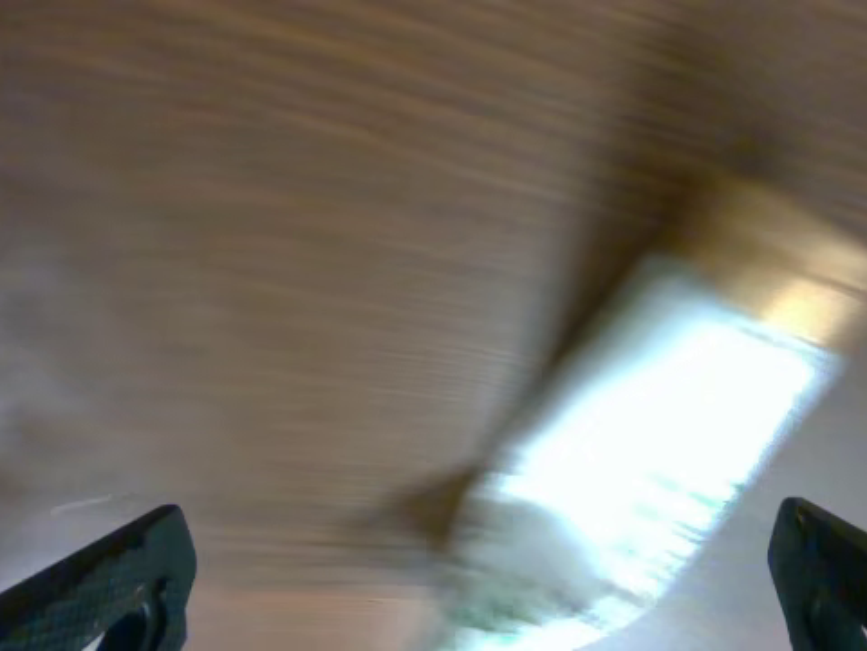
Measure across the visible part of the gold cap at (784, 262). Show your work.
Real size ≈ 2.6 cm
Endpoints: (753, 314), (813, 217)
Apparent size = √((813 - 753)² + (314 - 217)²) = 114 px
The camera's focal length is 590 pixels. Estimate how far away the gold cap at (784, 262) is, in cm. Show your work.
Depth = focal length · real size / apparent size = 590 · 2.6 / 114 = 13.5 cm
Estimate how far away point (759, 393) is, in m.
0.16
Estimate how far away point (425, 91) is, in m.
0.15
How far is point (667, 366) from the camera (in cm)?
16.2
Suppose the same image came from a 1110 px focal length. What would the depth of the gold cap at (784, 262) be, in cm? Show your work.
Depth = focal length · real size / apparent size = 1110 · 2.6 / 114 = 25.3 cm
